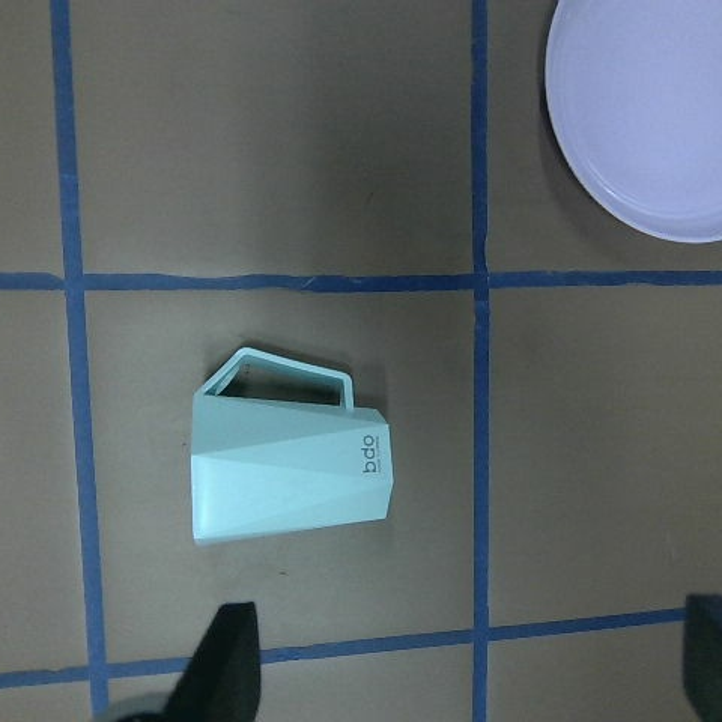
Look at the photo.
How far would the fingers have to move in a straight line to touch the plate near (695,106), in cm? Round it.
41 cm

